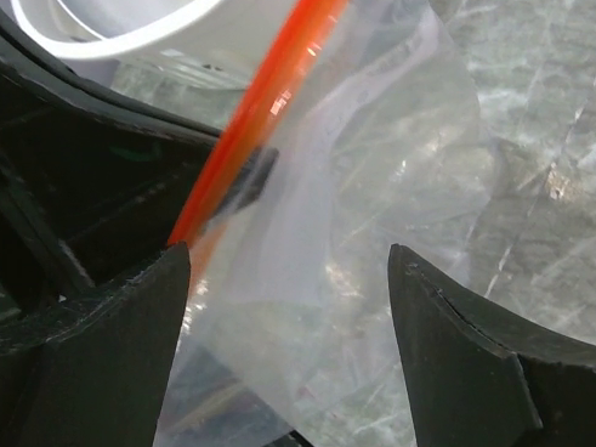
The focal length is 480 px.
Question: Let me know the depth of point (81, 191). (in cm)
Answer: 15.2 centimetres

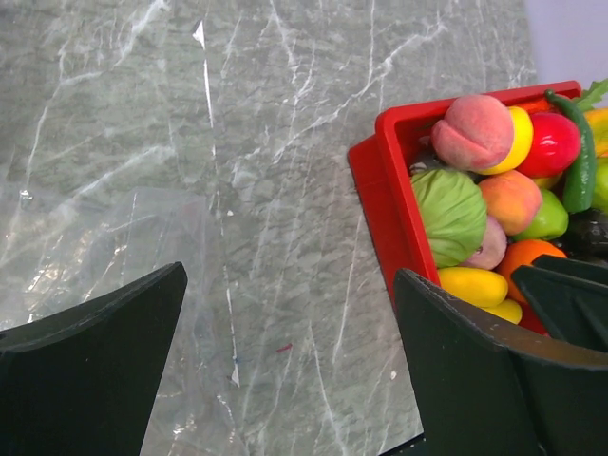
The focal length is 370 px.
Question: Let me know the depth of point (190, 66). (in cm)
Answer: 32.1 centimetres

